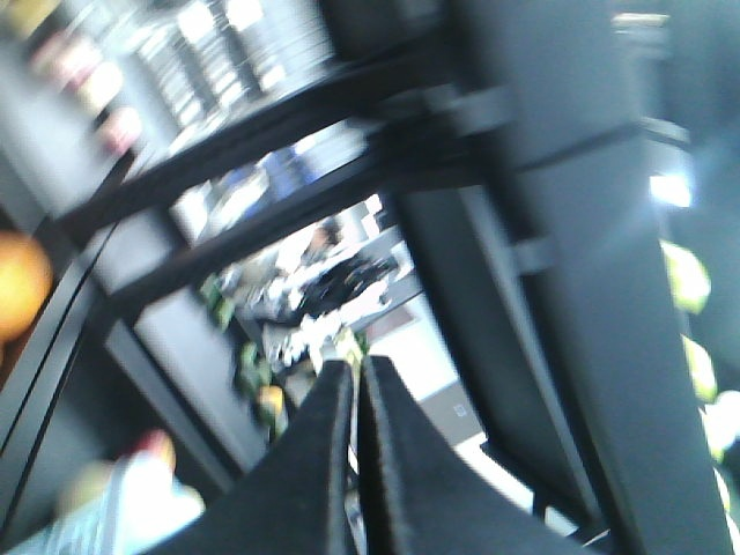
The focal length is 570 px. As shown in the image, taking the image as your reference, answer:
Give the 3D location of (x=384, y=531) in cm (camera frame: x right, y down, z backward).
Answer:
(0.3, 3.0, -6.2)

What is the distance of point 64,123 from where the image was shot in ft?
4.252

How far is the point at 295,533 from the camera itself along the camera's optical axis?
0.062 m

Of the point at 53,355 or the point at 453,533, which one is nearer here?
the point at 453,533

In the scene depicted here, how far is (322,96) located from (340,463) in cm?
79.2

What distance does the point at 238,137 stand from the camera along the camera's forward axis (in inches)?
32.30

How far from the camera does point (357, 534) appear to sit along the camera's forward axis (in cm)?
7.7

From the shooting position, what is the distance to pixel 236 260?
0.860m

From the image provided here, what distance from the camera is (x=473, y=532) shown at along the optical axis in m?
0.059

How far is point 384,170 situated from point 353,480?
75.6 centimetres

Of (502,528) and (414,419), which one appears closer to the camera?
(502,528)

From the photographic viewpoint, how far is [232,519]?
0.064m

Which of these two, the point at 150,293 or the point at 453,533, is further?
the point at 150,293

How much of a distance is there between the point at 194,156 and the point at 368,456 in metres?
0.777

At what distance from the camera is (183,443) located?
91.1 cm

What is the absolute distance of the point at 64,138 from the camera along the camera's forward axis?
125.0cm

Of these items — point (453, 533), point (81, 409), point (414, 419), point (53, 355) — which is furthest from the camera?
point (81, 409)

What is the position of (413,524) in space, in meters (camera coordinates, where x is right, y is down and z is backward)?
(0.006, 0.029, -0.061)

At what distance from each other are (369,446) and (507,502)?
0.026 meters

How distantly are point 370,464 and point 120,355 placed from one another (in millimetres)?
840

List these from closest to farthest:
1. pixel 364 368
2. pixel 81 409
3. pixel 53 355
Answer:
pixel 364 368
pixel 53 355
pixel 81 409

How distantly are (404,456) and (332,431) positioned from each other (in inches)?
0.55

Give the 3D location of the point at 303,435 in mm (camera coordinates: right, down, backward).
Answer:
(-8, 27, -86)
